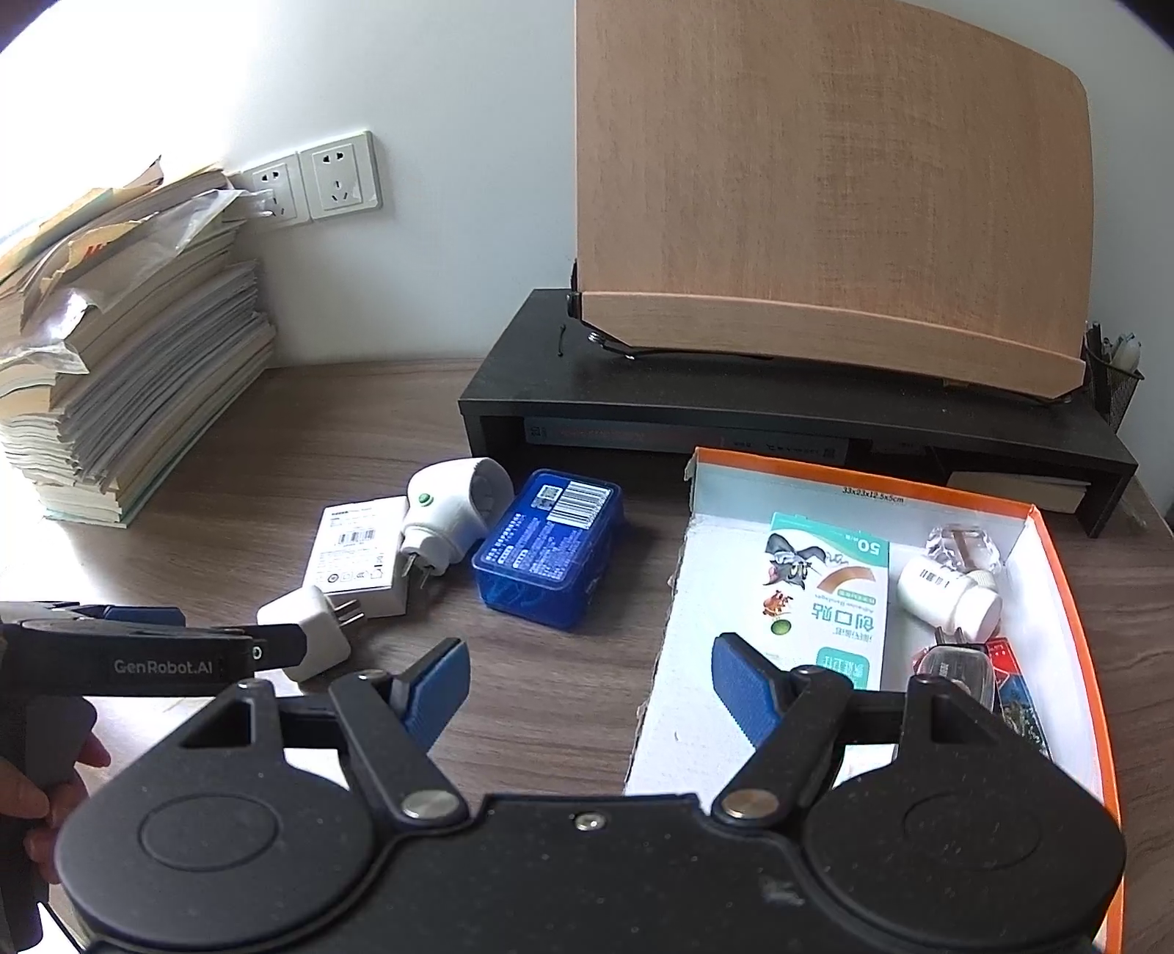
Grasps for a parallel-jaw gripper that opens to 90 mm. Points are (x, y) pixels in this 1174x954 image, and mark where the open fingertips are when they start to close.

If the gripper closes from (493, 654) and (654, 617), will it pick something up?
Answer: No

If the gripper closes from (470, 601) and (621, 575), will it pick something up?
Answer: Yes

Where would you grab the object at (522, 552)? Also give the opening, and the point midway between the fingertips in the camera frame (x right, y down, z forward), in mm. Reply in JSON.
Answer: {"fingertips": [[472, 586], [619, 573]], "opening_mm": 84, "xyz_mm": [-26, 37, 304]}

